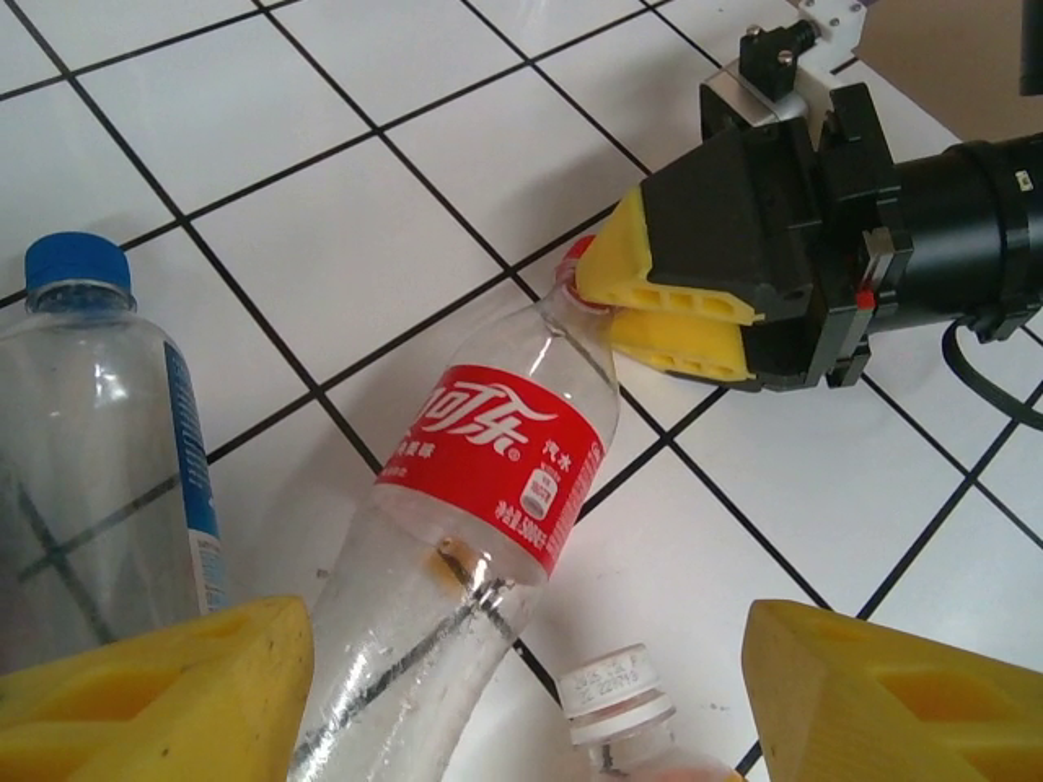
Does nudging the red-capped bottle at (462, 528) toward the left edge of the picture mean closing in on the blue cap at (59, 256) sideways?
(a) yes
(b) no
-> a
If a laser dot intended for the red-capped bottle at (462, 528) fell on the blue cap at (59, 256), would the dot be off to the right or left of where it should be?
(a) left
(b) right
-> a
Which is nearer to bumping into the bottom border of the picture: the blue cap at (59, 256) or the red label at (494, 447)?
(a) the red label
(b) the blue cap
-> a
